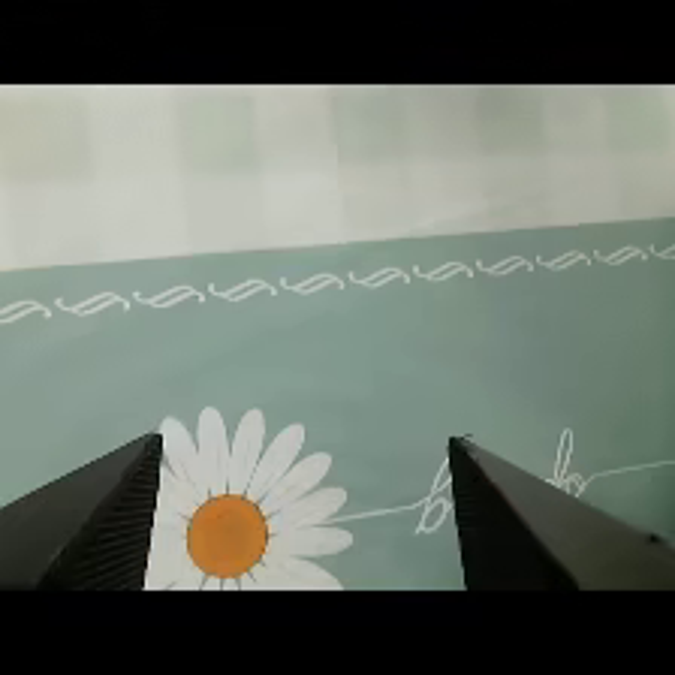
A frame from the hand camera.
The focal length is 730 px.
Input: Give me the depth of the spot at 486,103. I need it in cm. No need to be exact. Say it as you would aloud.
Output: thirty-eight centimetres
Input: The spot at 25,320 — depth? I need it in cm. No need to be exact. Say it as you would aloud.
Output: thirty-two centimetres
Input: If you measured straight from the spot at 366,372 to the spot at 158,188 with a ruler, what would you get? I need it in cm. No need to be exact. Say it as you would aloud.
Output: thirteen centimetres
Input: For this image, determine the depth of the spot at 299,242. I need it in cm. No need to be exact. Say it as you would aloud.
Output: thirty-six centimetres
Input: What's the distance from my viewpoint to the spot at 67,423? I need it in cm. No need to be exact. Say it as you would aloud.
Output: thirty-three centimetres
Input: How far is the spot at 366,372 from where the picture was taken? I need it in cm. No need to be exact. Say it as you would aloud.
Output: thirty-six centimetres
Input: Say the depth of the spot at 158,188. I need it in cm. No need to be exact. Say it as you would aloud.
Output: thirty-four centimetres
